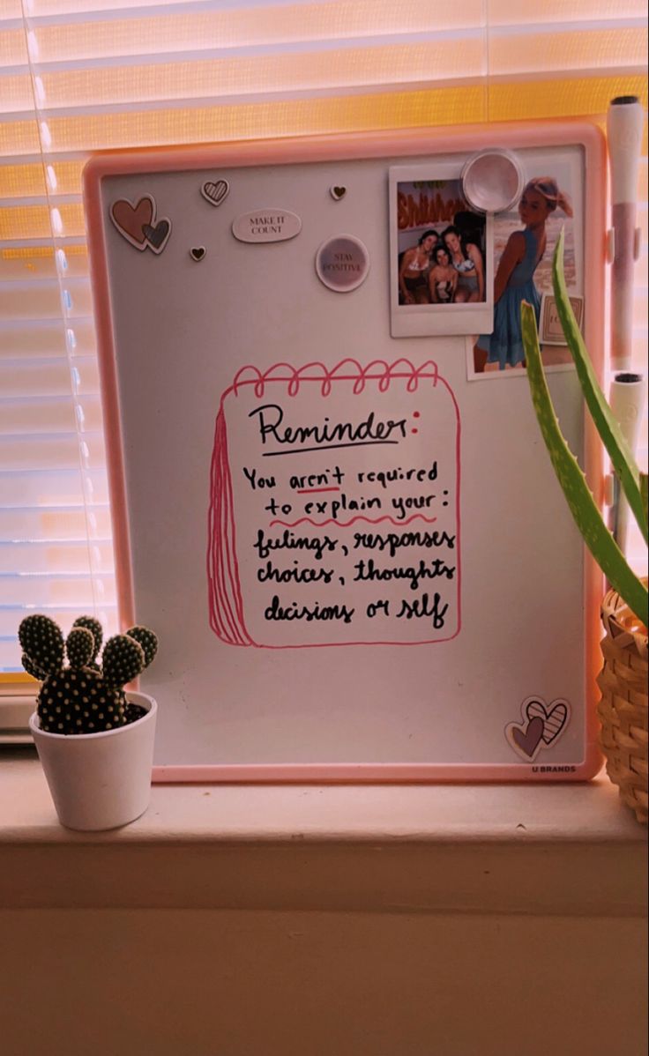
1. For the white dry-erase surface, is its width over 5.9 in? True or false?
true
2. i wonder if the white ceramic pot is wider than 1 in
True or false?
true
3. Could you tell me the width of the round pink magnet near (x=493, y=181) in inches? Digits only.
1.4
